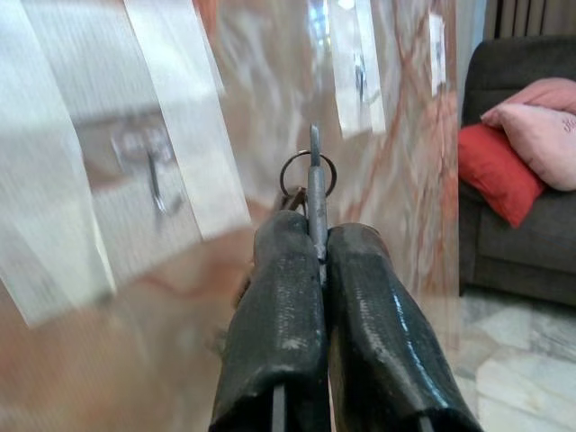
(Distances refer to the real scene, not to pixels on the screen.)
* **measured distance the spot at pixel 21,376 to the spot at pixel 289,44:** 19.0 cm.
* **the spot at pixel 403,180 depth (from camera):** 40.2 cm.
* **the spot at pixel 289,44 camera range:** 20.5 cm.
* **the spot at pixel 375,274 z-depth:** 6.8 cm.
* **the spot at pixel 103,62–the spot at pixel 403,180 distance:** 33.9 cm.
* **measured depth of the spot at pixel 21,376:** 10.5 cm.
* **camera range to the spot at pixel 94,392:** 12.2 cm.
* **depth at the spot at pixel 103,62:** 11.8 cm.
